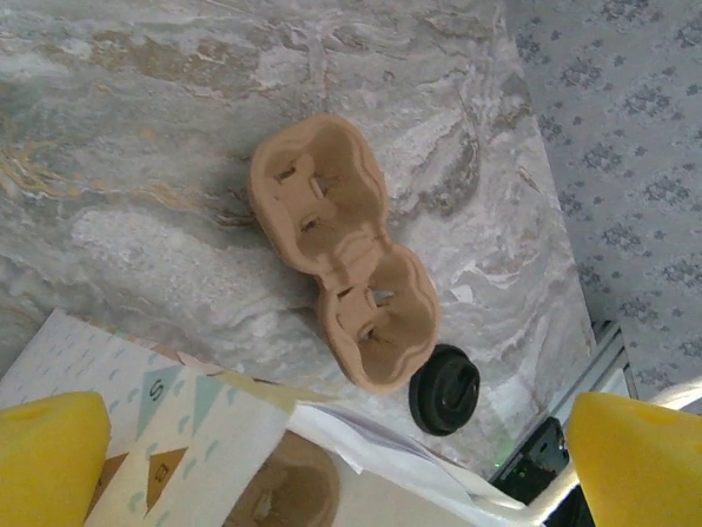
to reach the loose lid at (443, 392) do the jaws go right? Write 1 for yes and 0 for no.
1
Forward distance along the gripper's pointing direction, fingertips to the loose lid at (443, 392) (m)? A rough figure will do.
To be level with the loose lid at (443, 392), the gripper must still advance 0.27 meters.
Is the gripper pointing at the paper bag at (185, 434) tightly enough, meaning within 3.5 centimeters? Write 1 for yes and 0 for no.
0
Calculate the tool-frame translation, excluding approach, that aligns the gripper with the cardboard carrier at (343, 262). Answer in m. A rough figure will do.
In the gripper's own frame, pointing the fingers straight at the cardboard carrier at (343, 262) calls for a shift of 0.01 meters to the right and 0.09 meters down.
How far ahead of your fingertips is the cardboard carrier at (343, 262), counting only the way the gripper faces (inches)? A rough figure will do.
Projected onto the approach axis, the distance from the fingertips to the cardboard carrier at (343, 262) comes to 9 inches.
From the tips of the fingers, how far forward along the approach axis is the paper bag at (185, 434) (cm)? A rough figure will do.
The forward offset of the paper bag at (185, 434) from the gripper's fingertips along the gripper's axis is 2 centimeters.
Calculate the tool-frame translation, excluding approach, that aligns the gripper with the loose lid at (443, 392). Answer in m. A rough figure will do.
The in-plane displacement from the gripper axis to the loose lid at (443, 392) amounts to 0.10 meters to the right and 0.25 meters down.
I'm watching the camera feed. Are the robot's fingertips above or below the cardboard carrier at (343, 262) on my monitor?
In the photo, the robot's fingertips are below the cardboard carrier at (343, 262).
